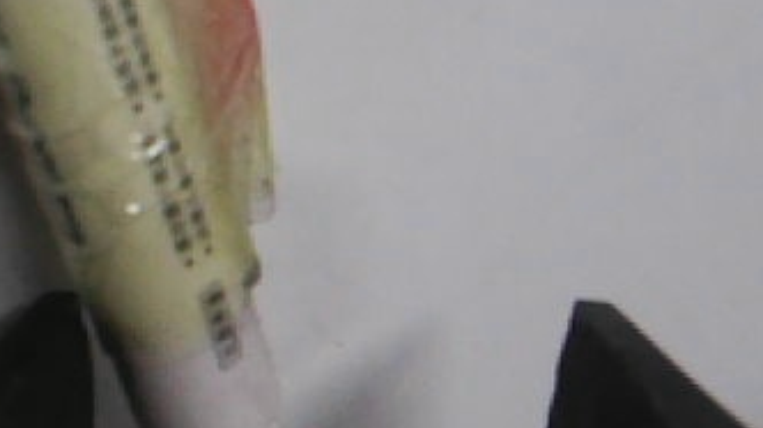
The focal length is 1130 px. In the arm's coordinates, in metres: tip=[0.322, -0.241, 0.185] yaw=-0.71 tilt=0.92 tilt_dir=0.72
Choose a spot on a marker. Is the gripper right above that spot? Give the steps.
Marker: pixel (109, 8)
Spot straight below the gripper: (303, 409)
Error right in the picture ≈ -0.026 m
Error up in the picture ≈ 0.025 m
Picture right, in the arm's axes = (cos(yaw), sin(yaw)) = (cos(-0.71), sin(-0.71)) = (0.758, -0.652)
Picture up, in the arm's axes = (-sin(yaw), cos(yaw)) = (0.652, 0.758)
Move = error right × picture right + error up × picture up = -0.026 × (0.758, -0.652) + 0.025 × (0.652, 0.758) = (-0.003, 0.036) m
Target = tip + move = (0.322, -0.241) + (-0.003, 0.036) = (0.319, -0.205) m
Distance to move = √((-0.003)² + 0.036²) = 0.036 m
Lined up (within 0.02 m)? 0.036 ≥ 0.02, so no
